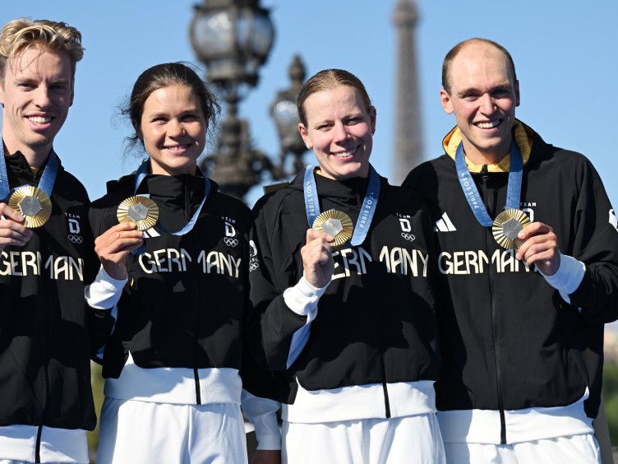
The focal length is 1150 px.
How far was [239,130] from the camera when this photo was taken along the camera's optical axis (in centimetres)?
1160

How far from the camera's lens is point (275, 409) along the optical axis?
547 centimetres

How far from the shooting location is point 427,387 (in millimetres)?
5232

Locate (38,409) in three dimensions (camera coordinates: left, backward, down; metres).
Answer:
(1.13, -4.78, 0.74)

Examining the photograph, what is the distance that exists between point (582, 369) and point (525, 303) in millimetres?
395

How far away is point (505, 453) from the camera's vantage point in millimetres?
5270

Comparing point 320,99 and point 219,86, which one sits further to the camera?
point 219,86

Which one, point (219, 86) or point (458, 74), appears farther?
point (219, 86)

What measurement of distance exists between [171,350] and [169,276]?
347 millimetres

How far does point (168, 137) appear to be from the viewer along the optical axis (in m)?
5.40

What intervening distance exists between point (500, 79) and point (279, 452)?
2050 millimetres

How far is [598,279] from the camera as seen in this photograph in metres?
5.13

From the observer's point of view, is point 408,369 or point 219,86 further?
point 219,86

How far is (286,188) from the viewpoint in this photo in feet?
18.4

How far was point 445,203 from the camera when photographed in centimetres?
558

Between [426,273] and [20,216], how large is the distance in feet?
6.20

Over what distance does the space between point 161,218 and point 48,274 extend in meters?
0.63

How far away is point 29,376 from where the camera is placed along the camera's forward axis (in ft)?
15.8

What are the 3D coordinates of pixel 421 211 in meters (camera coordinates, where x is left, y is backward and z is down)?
(-0.54, -5.52, -0.10)

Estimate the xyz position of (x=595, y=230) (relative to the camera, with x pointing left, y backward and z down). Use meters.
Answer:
(-1.35, -5.40, -0.01)

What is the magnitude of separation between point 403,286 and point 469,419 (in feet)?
2.27
